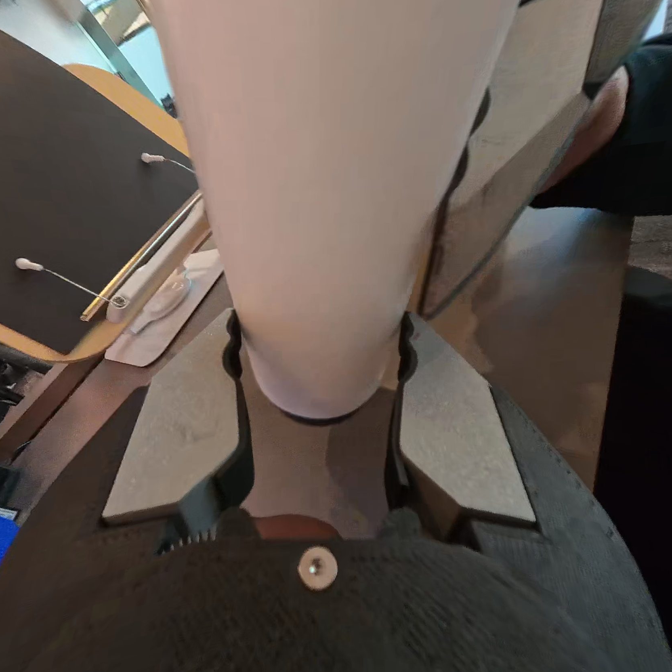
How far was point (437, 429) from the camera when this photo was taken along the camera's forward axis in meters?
0.078

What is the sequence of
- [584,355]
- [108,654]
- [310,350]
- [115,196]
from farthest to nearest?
1. [115,196]
2. [584,355]
3. [310,350]
4. [108,654]

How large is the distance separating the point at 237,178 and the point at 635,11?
0.354 ft

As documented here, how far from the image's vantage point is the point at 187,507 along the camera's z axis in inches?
2.38

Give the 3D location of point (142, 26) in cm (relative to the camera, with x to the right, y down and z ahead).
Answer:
(-284.7, -453.6, 470.4)

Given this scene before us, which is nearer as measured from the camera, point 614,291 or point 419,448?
point 419,448

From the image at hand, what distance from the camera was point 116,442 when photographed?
71mm

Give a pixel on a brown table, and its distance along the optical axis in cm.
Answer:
(542, 331), 20.0 cm

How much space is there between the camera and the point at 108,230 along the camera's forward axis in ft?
1.116

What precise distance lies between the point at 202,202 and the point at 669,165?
0.399 m

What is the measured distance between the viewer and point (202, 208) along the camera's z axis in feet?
1.258

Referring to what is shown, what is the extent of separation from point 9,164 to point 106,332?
0.198 metres

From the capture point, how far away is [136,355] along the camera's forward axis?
16.82 inches

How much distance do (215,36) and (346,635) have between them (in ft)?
0.289

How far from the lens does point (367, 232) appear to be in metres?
0.076

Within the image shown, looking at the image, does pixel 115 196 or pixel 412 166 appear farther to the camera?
pixel 115 196

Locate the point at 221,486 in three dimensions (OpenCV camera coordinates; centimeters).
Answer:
(-2.4, 3.1, 6.6)

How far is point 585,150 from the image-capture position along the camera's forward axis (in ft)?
0.555

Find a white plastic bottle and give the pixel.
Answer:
(311, 163)
